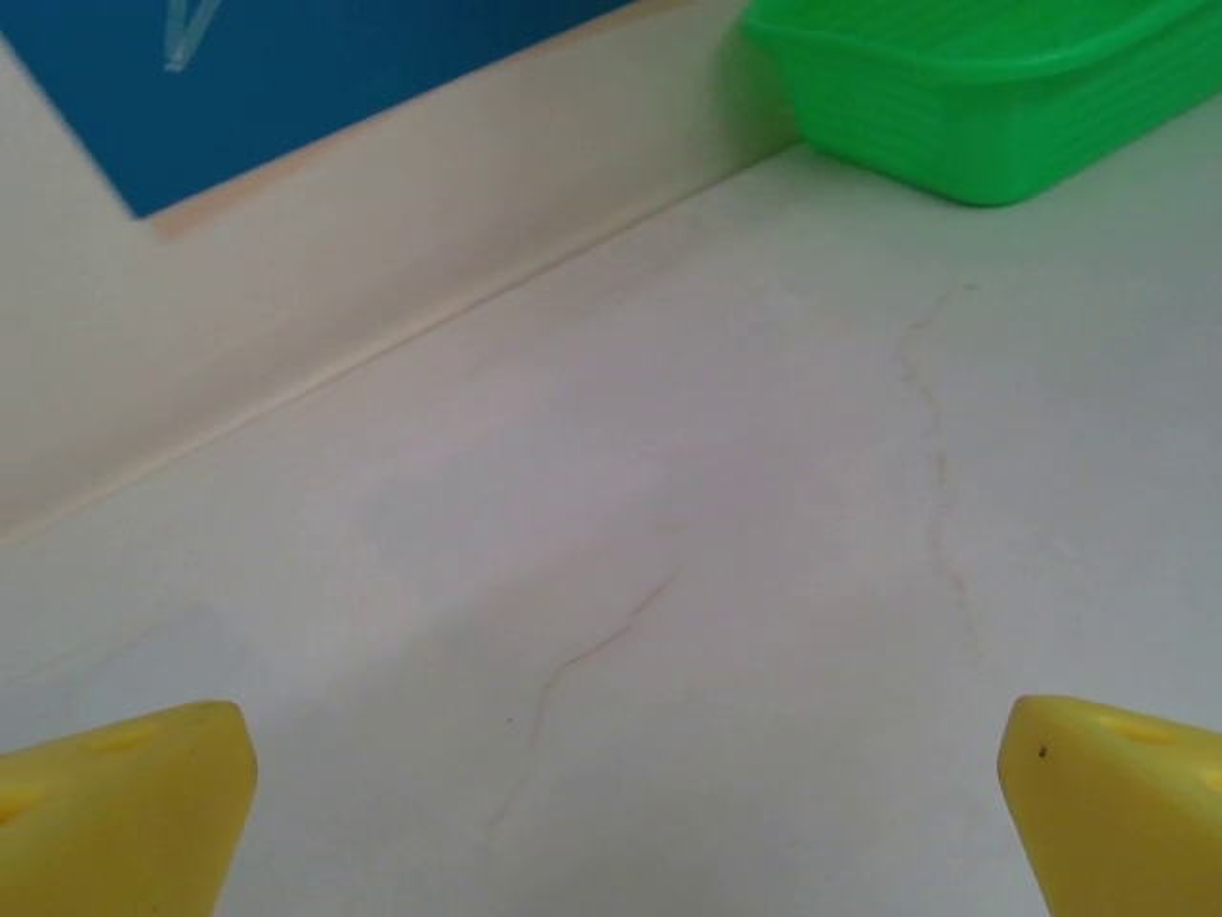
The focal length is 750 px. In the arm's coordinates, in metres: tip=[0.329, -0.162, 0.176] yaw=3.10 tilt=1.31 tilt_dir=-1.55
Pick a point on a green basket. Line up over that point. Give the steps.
Green basket: pixel (974, 100)
Where the gripper would land: below the image
Offset right in the image ≈ 0.172 m
Offset up in the image ≈ 0.365 m
Image right, in the arm's axes = (cos(yaw), sin(yaw)) = (cos(3.10), sin(3.10)) = (-0.999, 0.042)
Image up, in the arm's axes = (-sin(yaw), cos(yaw)) = (-0.042, -0.999)
Move = offset right · image right + offset up · image up = 0.172 · (-0.999, 0.042) + 0.365 · (-0.042, -0.999) = (-0.187, -0.357) m
New position = tip + move = (0.329, -0.162) + (-0.187, -0.357) = (0.142, -0.519) m
Distance to move = √((-0.187)² + (-0.357)²) = 0.403 m
Lined up before the move (within 0.02 m)? 0.403 ≥ 0.02, so no
